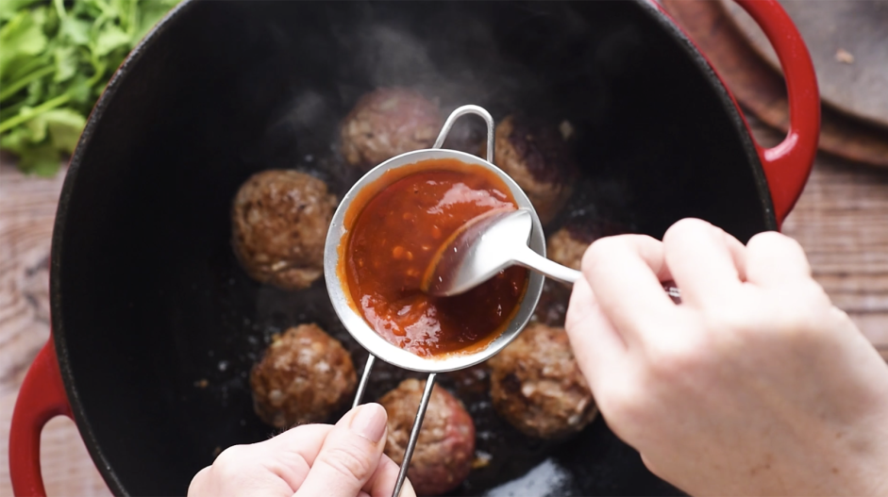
How far should the jaws open to grab the meatball at (282, 227) (m)? A rough figure will do.
0.05m wide.
How far should the jaws open to grab the red tomato puree (m)? A rough figure will do.
0.07m wide.
The meatball at (282, 227) from the red tomato puree at (411, 248), distance (m)? A rough figure will do.
Around 0.10m, point to point.
How far away from the viewer does the meatball at (282, 227) sit (m)? A rough figure will do.
That's 0.33m.
